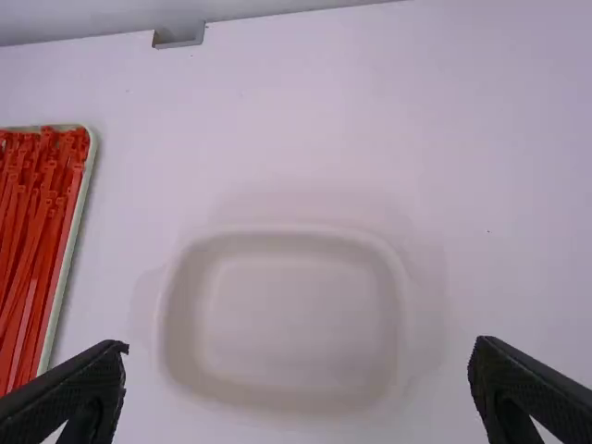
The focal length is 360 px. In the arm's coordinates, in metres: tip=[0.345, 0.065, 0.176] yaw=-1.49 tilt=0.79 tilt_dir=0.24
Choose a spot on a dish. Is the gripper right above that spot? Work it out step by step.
Dish: pixel (278, 242)
Going straight down, the gripper lands at: (342, 351)
Offset right in the image: about -0.048 m
Offset up in the image: about 0.087 m
Image right, in the arm's axes = (cos(yaw), sin(yaw)) = (cos(-1.49), sin(-1.49)) = (0.081, -0.997)
Image up, in the arm's axes = (-sin(yaw), cos(yaw)) = (0.997, 0.081)
Move = offset right * image right + offset up * image up = -0.048 * (0.081, -0.997) + 0.087 * (0.997, 0.081) = (0.083, 0.055) m
Goal = tip + move = (0.345, 0.065) + (0.083, 0.055) = (0.428, 0.120) m
Length of the move = sqrt(0.083^2 + 0.055^2) = 0.100 m
Lined up (within 0.02 m)? 0.100 >= 0.02, so no
